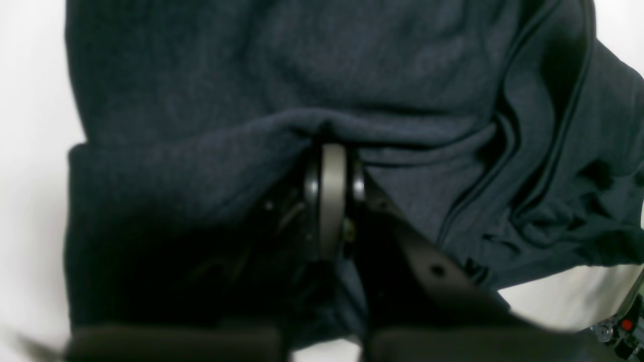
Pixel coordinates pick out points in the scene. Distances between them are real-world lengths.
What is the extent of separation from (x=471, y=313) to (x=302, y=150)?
0.08 m

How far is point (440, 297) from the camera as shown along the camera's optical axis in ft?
0.18

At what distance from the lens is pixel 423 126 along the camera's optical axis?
0.12 m

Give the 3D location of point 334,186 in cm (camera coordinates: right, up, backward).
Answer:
(0.2, -0.1, -9.3)

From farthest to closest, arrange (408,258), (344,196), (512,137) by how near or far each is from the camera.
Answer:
(512,137), (344,196), (408,258)

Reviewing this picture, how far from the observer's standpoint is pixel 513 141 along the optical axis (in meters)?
0.13

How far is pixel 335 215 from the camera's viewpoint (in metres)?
0.10

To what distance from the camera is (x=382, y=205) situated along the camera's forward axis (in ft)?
0.28

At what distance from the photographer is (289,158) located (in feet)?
0.36

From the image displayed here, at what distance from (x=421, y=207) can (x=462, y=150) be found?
0.03m

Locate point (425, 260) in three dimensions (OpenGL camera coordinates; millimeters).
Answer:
(23, -18, -64)

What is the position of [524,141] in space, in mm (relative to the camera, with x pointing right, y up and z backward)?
(95, 20, -131)

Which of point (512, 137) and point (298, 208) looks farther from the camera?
point (512, 137)

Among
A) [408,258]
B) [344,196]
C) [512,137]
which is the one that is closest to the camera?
[408,258]

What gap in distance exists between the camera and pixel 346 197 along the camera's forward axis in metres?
0.09

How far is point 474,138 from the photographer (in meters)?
0.13

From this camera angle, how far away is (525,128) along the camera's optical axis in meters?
0.13

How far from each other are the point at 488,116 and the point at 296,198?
0.10m

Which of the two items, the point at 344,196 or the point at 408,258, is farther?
the point at 344,196

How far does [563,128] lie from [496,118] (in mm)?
36

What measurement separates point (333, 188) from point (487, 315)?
5.5cm
